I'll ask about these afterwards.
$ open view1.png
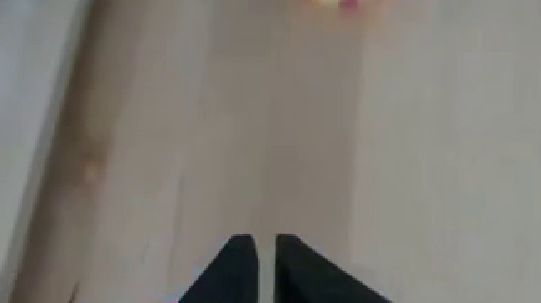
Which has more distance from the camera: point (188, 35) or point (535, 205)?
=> point (188, 35)
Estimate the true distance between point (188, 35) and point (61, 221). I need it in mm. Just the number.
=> 140
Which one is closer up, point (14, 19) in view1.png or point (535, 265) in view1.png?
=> point (535, 265) in view1.png
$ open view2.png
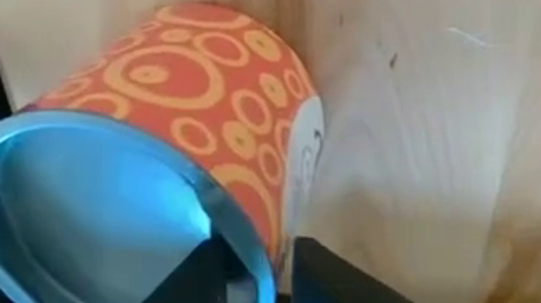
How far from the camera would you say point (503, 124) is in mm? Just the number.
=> 126
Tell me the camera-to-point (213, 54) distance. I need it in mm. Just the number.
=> 104
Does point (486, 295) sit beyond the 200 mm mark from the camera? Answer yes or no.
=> no
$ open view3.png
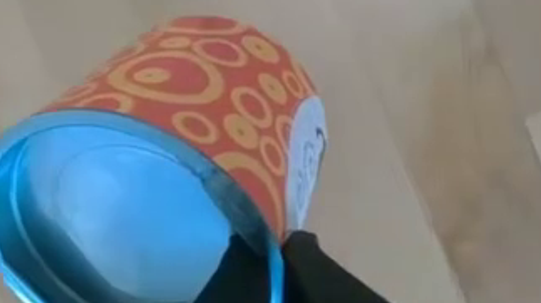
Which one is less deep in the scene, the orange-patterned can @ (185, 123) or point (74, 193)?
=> orange-patterned can @ (185, 123)
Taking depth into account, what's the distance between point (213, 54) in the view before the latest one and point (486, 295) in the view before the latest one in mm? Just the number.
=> 103
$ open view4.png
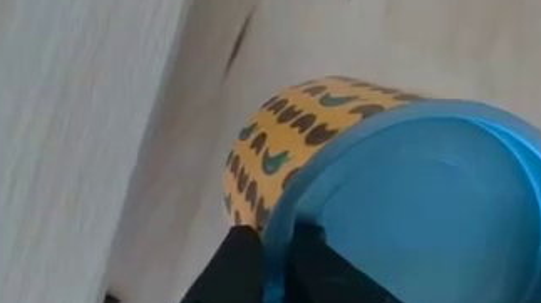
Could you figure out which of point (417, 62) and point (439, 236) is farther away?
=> point (417, 62)
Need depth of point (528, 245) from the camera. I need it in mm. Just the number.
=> 114
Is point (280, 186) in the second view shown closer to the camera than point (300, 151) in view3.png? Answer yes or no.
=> yes
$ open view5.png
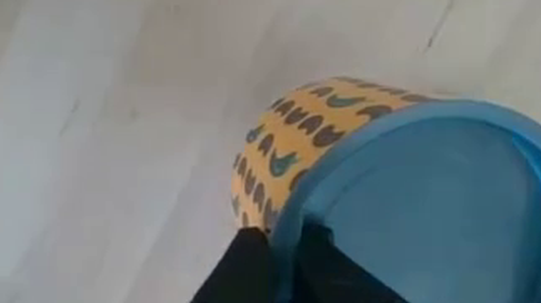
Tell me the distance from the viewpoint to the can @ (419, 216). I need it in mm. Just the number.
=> 115
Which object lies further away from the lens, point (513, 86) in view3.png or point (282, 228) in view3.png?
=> point (513, 86) in view3.png
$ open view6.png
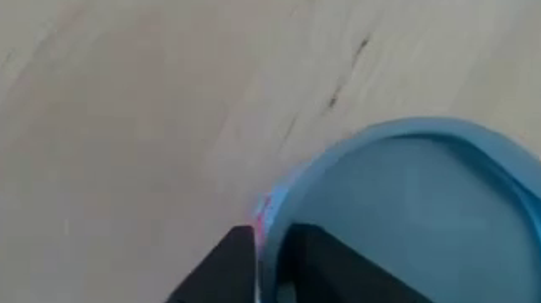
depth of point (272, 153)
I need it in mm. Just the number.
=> 125
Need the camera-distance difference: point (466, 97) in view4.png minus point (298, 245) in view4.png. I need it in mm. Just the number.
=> 123
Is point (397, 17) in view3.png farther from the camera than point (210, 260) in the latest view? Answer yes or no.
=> yes
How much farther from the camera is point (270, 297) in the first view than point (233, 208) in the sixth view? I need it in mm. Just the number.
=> 154
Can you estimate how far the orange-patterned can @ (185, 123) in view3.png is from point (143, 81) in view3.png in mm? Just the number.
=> 14
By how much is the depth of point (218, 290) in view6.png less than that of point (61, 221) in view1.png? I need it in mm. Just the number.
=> 231
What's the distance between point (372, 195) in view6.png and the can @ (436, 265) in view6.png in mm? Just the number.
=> 20
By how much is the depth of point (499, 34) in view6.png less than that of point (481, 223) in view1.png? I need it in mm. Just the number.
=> 137
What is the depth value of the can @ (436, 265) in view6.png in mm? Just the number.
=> 114
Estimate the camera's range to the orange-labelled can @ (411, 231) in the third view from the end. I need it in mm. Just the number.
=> 112
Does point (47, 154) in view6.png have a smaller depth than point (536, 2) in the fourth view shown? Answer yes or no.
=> yes
